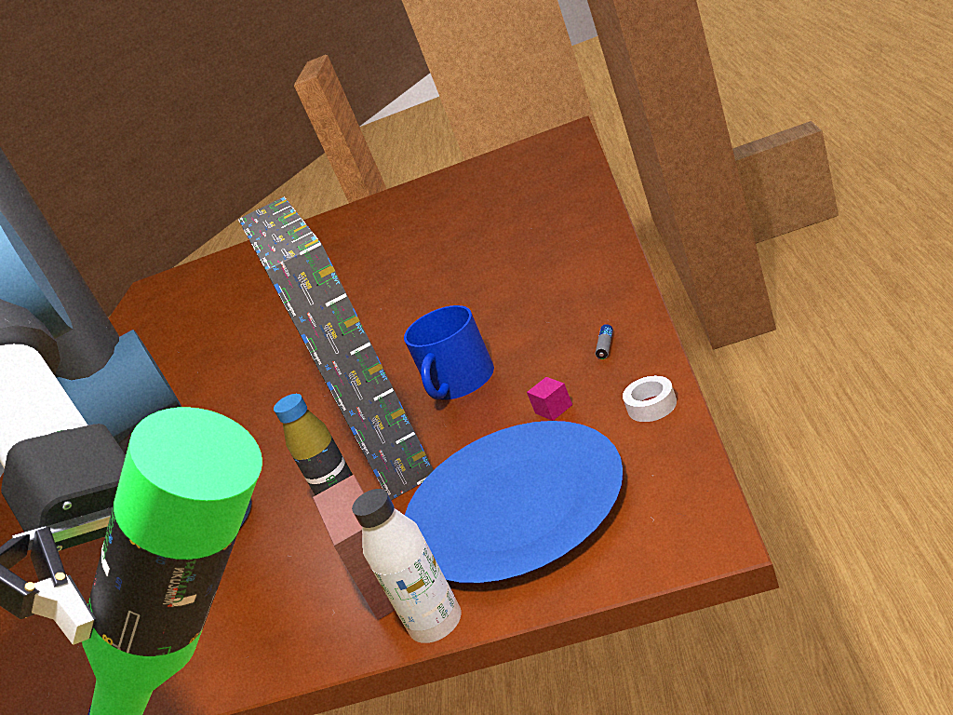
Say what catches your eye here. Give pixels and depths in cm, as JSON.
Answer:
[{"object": "bottle", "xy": [311, 444], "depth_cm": 93.1}]

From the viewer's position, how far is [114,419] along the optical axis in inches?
36.56

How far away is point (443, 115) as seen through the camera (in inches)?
192.38

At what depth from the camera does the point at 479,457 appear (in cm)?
95.6

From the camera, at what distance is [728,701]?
147.1cm

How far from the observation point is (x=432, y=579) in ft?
2.50

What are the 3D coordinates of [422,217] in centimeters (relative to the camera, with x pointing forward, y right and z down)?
(162.4, -9.1, -23.9)

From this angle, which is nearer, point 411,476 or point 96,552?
point 411,476

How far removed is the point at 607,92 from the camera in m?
4.22

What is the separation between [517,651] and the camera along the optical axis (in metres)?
0.77

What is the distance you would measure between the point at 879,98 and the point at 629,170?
84.2 centimetres

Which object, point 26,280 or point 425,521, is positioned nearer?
point 26,280

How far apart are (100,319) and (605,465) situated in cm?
51.3

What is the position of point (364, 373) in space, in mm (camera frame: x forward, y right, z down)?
(906, -107, 16)

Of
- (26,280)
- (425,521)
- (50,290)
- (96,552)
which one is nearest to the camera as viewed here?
(26,280)

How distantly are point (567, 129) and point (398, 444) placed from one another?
0.96 m

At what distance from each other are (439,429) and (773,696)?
772 mm

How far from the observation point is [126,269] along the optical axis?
420.1cm
